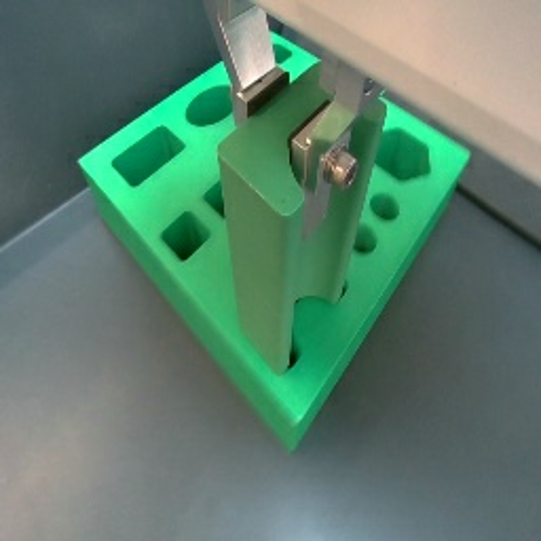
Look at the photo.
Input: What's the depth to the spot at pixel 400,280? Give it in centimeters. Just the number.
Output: 27.2
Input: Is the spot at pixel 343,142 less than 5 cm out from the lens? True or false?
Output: false
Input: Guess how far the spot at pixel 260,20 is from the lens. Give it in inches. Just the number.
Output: 4.8
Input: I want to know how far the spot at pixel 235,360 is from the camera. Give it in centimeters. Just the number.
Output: 20.0
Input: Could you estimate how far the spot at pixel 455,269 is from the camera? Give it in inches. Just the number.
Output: 11.1
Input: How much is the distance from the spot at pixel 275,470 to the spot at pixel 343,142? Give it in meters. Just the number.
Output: 0.161
